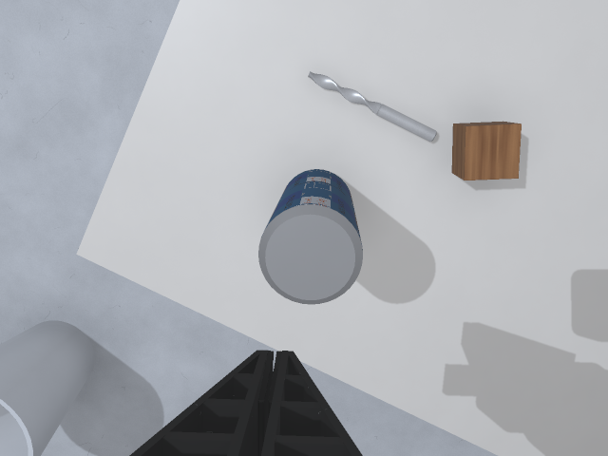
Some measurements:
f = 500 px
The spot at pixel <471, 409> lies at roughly forty-one centimetres from the camera.
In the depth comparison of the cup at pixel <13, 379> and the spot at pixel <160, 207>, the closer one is the cup at pixel <13, 379>.
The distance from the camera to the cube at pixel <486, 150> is thirty-two centimetres.
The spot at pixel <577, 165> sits thirty-six centimetres from the camera.
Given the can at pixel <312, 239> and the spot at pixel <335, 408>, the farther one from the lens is the spot at pixel <335, 408>.
